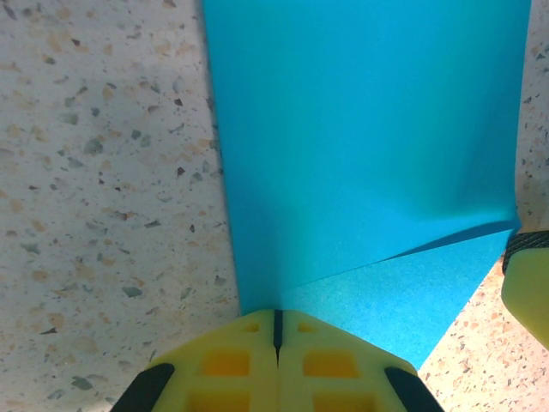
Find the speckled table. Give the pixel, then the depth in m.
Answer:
[103,172], 0.074 m

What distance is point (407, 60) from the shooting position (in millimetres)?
89

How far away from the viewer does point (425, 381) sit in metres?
0.119

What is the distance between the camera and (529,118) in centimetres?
10.7

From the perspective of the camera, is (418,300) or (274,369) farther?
(418,300)

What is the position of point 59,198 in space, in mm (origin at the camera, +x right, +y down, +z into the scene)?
(-47, -1, 72)

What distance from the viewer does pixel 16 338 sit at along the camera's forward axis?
0.075m

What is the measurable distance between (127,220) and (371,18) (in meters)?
0.078

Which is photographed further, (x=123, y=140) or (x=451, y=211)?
(x=451, y=211)

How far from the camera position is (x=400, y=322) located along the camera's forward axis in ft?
0.357

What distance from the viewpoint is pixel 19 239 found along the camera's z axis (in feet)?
0.234

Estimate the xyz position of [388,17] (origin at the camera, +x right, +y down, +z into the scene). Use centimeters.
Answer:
(2.9, -4.8, 8.5)

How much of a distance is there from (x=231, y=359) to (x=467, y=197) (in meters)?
0.087

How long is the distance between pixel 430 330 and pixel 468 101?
7.5 cm

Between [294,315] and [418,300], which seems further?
[418,300]

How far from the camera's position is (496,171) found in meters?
0.107

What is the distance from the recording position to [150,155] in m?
0.076

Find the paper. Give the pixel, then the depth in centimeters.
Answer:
[360, 146], 9.1 centimeters
